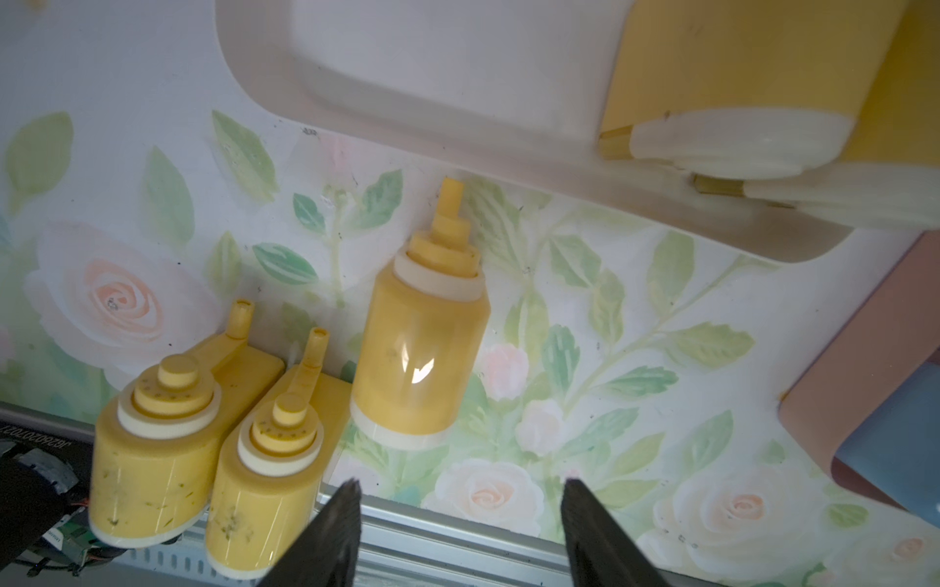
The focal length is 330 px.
Q: Stitching this image onto the right end of a panorama, would the yellow sharpener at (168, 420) sit nearer the stitch line than the far edge? Answer in JSON.
A: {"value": "yes"}
Q: If the gripper closed right now aiming at the yellow sharpener, on which side of the gripper, from the camera's view, would the yellow sharpener be left behind, left or right? Answer in JSON.
A: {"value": "left"}
